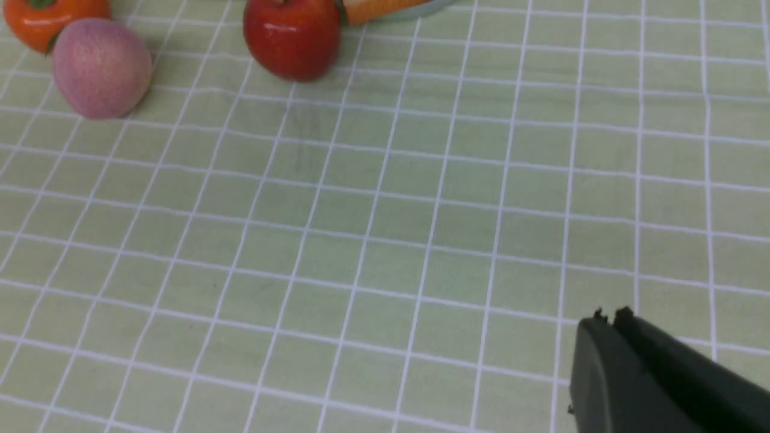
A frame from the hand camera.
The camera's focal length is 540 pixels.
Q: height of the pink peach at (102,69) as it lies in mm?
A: 73
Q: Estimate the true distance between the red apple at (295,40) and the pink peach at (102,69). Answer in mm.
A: 157
